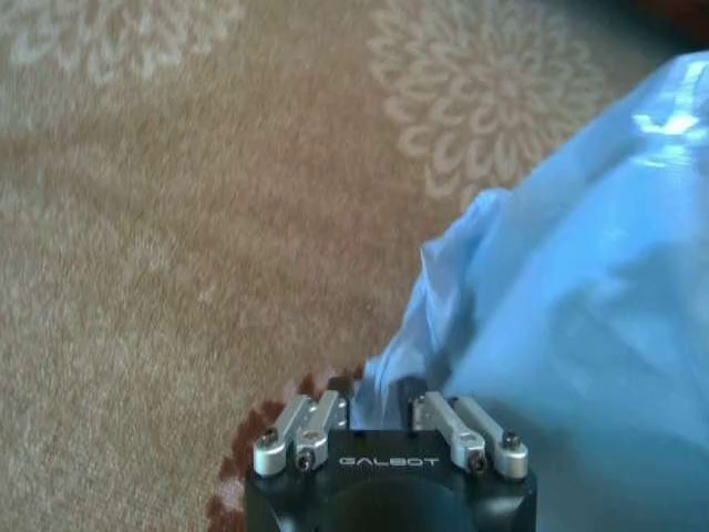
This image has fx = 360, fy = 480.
Say the depth of the surface at (391, 191). Use millimetres. Format: JSON
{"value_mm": 429}
Taking the surface at (170, 183) as the reference, how far behind it is the surface at (618, 51) in depth in millimetres? Format: JSON
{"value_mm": 302}
How far does the camera sit from the surface at (99, 243) in millimetres? Format: JSON
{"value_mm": 325}
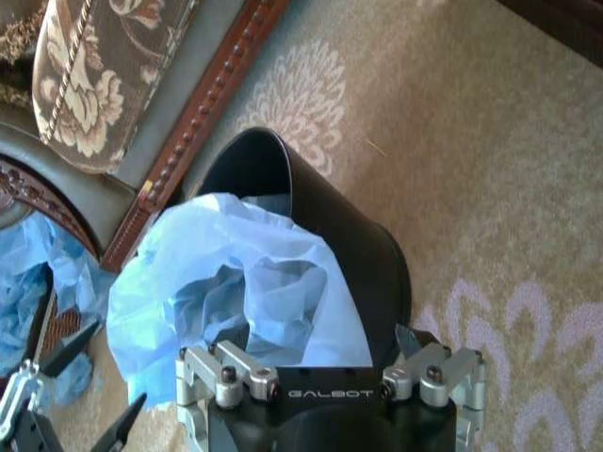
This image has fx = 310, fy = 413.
Say the depth of the surface at (334, 95). Use millimetres. Format: JSON
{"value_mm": 688}
How far does the camera sit from the surface at (320, 183) in millimetres? Format: JSON
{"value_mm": 347}
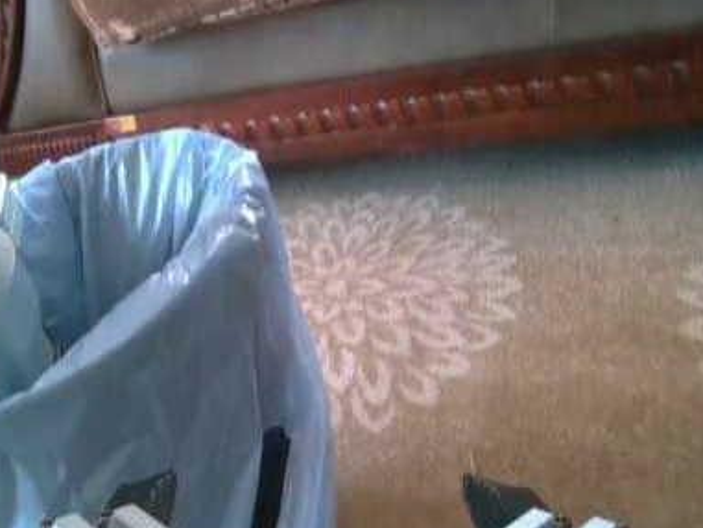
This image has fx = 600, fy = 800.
Say the depth of the surface at (39, 412). Use millimetres. Format: JSON
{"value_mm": 228}
How far does the camera sit from the surface at (440, 187) in millimetres? Format: JSON
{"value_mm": 943}
